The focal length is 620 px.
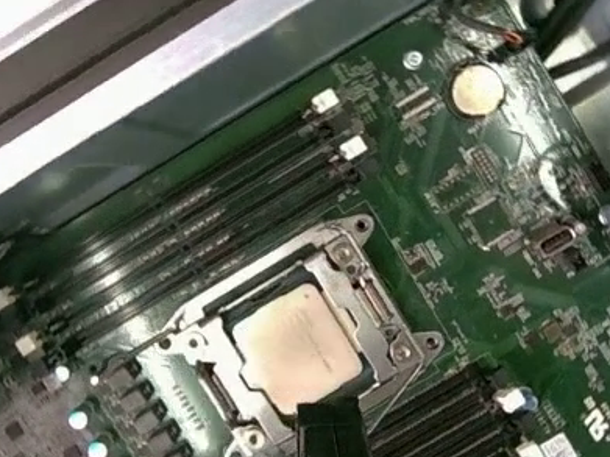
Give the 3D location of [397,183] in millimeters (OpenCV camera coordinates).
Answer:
(37, -18, 250)

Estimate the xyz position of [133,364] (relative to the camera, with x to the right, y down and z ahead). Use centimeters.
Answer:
(-7.1, 5.6, 25.7)

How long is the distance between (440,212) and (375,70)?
0.207 feet

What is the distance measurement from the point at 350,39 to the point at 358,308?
0.343 feet

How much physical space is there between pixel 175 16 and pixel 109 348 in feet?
0.620

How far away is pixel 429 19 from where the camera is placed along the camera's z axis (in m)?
0.244

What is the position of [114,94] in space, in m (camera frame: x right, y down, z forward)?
(-0.031, -0.022, 0.100)

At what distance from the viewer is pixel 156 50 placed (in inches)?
3.89

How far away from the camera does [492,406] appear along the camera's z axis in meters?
0.249

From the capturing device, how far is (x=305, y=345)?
0.248m

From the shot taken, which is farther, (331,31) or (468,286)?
(468,286)

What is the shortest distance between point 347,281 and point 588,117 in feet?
0.411

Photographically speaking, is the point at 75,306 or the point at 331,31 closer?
the point at 331,31

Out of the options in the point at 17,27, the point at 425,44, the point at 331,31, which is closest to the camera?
the point at 331,31

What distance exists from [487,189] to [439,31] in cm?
6.6

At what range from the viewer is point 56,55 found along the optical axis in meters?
0.098

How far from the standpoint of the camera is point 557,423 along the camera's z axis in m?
0.260

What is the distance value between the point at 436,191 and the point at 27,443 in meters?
0.199

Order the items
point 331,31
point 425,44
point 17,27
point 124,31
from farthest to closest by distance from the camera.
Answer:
point 17,27 → point 425,44 → point 331,31 → point 124,31

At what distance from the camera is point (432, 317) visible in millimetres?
256

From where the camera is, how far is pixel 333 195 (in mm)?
247

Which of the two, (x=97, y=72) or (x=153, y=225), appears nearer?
(x=97, y=72)

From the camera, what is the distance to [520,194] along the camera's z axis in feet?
0.823
